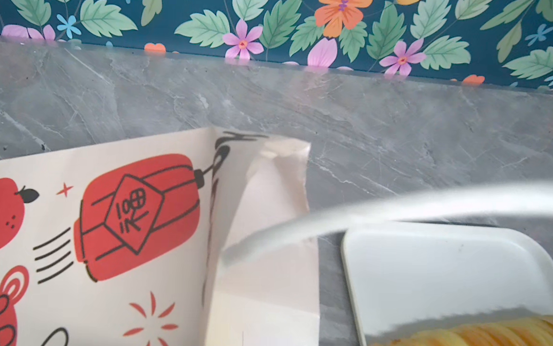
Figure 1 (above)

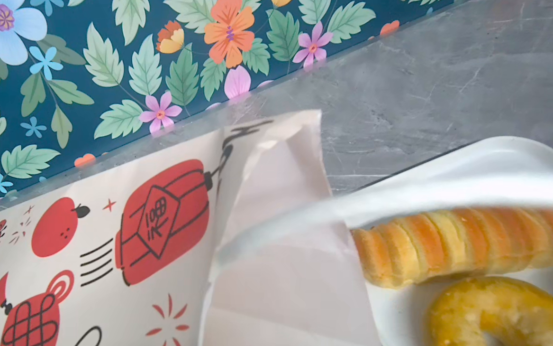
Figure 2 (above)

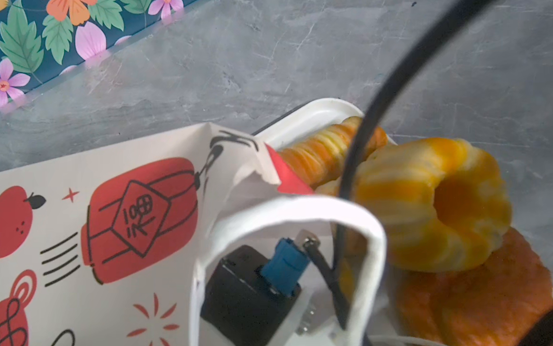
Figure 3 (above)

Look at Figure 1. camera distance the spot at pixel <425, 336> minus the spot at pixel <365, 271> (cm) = -5.1
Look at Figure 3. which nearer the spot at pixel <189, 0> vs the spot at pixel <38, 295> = spot at pixel <38, 295>
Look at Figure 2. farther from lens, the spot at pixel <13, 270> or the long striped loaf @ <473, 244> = long striped loaf @ <473, 244>
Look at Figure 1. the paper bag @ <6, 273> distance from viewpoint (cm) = 15.0
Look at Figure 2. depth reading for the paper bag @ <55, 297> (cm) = 13.5
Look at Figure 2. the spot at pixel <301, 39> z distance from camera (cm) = 50.8
